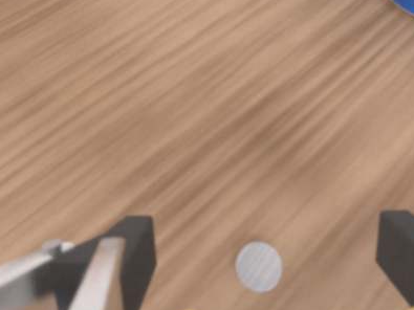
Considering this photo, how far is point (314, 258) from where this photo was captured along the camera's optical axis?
0.374 ft

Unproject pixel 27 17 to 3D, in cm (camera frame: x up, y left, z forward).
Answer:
(10.9, 14.1, 23.1)

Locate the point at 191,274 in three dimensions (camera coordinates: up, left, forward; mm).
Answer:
(-48, 6, 120)

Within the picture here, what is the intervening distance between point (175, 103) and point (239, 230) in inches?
3.15

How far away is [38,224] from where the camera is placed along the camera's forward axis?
0.467 ft

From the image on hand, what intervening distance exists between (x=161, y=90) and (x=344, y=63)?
0.352ft

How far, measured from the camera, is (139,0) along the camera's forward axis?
22.0 centimetres

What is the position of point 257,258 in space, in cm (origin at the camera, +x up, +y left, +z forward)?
(-4.1, -2.0, 11.6)

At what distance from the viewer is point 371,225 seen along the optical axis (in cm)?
11.6

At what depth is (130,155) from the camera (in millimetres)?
152

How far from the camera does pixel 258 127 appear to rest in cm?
14.7

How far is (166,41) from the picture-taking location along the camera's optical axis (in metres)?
0.19

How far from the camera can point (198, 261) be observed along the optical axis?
0.398 feet

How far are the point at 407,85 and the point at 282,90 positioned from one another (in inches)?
2.55

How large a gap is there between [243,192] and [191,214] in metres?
0.03

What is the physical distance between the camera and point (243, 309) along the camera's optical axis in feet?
0.36
